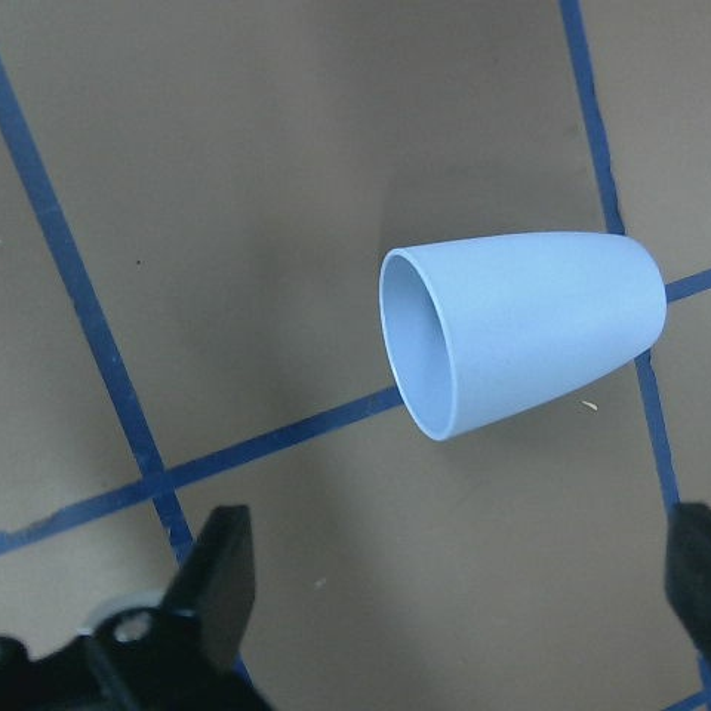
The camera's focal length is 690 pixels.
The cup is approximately 7cm in width.
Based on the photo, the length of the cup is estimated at 12cm.
